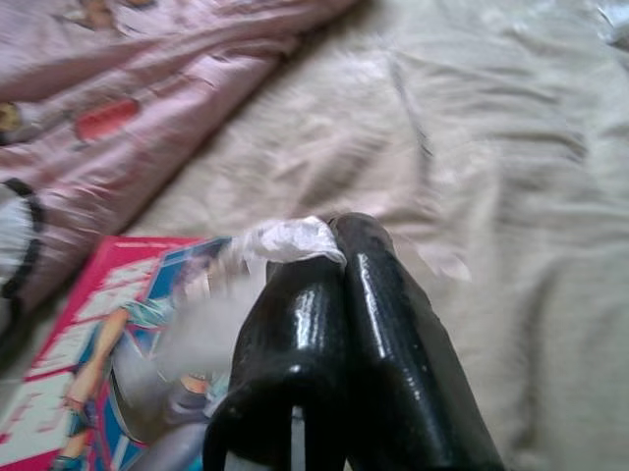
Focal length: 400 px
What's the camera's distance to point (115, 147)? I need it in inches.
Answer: 11.2 in from the camera.
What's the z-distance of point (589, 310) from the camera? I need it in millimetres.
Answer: Its depth is about 209 mm.
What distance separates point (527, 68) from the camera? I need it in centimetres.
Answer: Around 39.5 cm.
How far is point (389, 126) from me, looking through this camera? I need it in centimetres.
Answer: Around 34.1 cm.
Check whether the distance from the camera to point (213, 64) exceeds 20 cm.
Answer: Yes.
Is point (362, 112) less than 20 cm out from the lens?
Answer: No.
